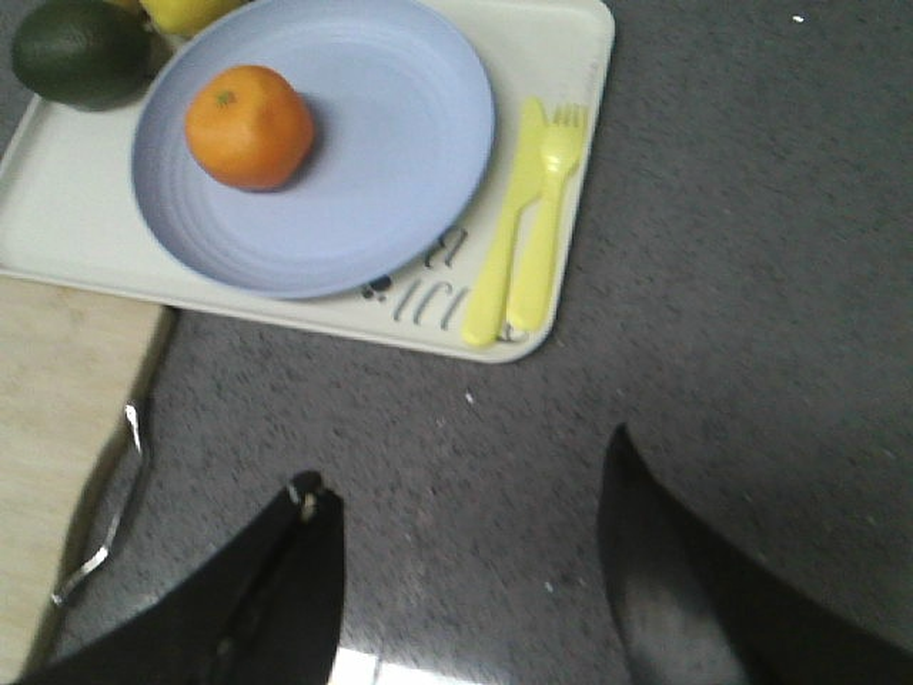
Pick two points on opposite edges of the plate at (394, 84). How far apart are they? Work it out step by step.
Physical span ≈ 22.5 cm
Edge pixels: (133, 149), (490, 149)
Apparent span = 490 − 133 = 357 px
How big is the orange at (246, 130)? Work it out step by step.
Physical span ≈ 6.9 cm
Edge pixels: (207, 171), (290, 87)
Apparent span = √((290 − 207)² + (171 − 87)²) = 118 px
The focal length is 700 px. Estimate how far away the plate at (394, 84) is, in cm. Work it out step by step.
Depth = focal length × physical span ÷ apparent span = 700 × 22.5 ÷ 357 = 44.1 cm
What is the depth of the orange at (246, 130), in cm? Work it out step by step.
Depth = focal length × physical span ÷ apparent span = 700 × 6.9 ÷ 118 = 40.9 cm
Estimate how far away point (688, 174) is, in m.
0.430
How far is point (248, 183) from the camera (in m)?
0.418
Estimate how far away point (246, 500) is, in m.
0.389
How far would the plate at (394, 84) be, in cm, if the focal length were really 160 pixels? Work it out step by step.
Depth = focal length × physical span ÷ apparent span = 160 × 22.5 ÷ 357 = 10.1 cm
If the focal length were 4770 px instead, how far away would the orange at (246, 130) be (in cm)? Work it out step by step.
Depth = focal length × physical span ÷ apparent span = 4770 × 6.9 ÷ 118 = 278.9 cm
